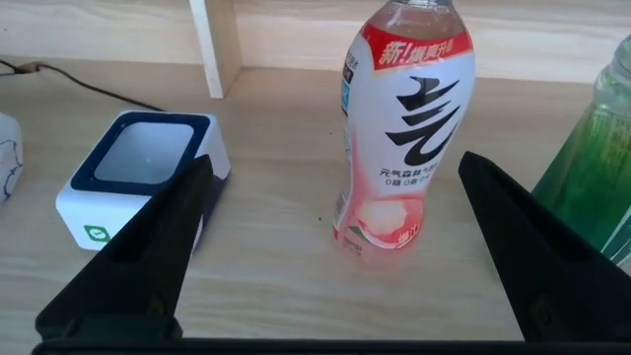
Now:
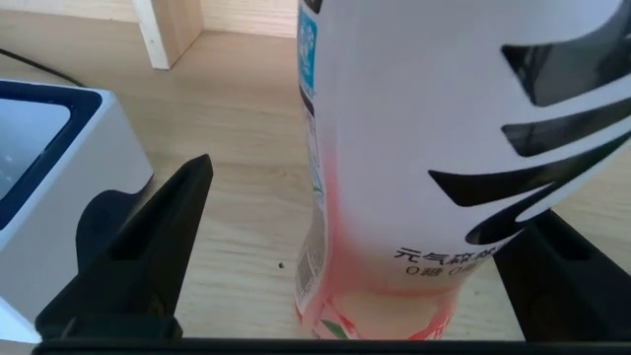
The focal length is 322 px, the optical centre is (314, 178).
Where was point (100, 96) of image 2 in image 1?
[207, 117]
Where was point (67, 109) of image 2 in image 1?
[191, 127]
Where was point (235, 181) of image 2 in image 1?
[284, 171]
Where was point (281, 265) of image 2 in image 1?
[320, 219]
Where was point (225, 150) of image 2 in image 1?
[275, 152]
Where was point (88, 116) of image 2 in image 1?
[204, 131]
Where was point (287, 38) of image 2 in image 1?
[306, 70]
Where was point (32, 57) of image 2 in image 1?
[124, 94]
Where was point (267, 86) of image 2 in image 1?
[297, 107]
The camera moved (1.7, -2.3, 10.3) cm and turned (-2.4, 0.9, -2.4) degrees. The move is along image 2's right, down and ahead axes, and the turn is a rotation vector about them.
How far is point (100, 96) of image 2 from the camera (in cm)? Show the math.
Same point in image 1: (207, 117)
Lens distortion: small
Without the rotation = (207, 117) rotated by (2.4, -0.9, 2.4) degrees = (203, 98)
Shift in x = 203 − 100 = 103 px
Pixels from centre = 203 − 314 = -111 px
Depth = (focal length × move right − pixels from centre × move ahead) / shift = (322 × 1.7 − (-111) × 10.3) / 103 = (547.4 − (-1143.3)) / 103 = 1690.7 / 103 = 16.4 cm
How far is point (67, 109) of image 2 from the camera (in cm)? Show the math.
Same point in image 1: (191, 127)
Lens distortion: small
Without the rotation = (191, 127) rotated by (2.4, -0.9, 2.4) degrees = (187, 107)
Shift in x = 187 − 67 = 120 px
Pixels from centre = 187 − 314 = -127 px
Depth = (focal length × move right − pixels from centre × move ahead) / shift = (322 × 1.7 − (-127) × 10.3) / 120 = (547.4 − (-1308.1)) / 120 = 1855.5 / 120 = 15.5 cm
